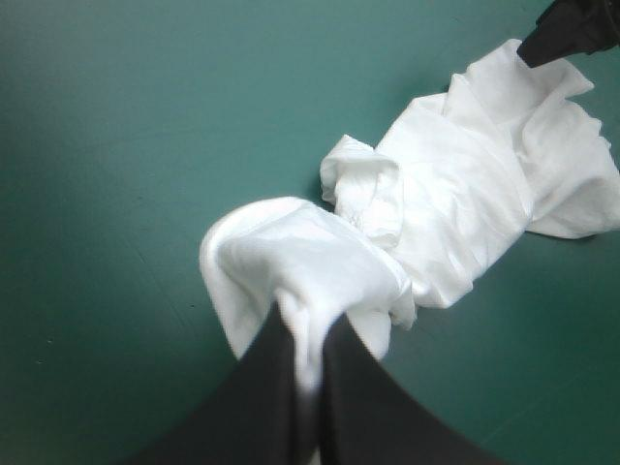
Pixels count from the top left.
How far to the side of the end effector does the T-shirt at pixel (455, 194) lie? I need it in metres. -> Maybe 0.11 m to the right.
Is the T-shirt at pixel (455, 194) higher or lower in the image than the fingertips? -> The T-shirt at pixel (455, 194) is higher in the image.
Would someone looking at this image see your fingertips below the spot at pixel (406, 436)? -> No.
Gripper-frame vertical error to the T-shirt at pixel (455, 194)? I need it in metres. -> It's 0.04 m down in the gripper's frame.
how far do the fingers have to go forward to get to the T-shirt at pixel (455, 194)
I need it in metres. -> Still 0.22 m.
